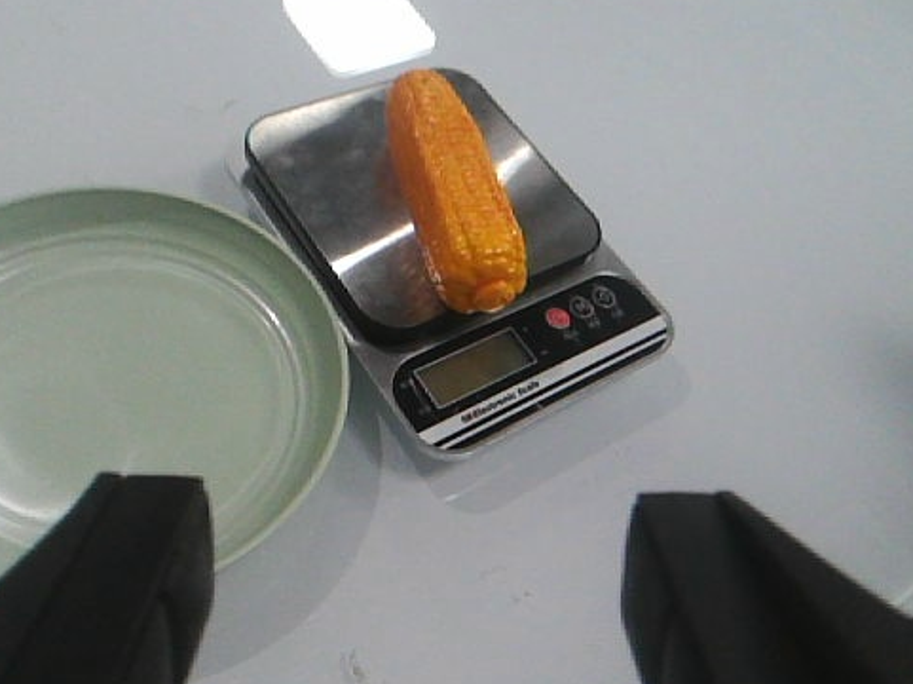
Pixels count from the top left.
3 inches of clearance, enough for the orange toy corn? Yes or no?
yes

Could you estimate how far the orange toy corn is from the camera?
approximately 15.2 inches

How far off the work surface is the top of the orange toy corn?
approximately 3.1 inches

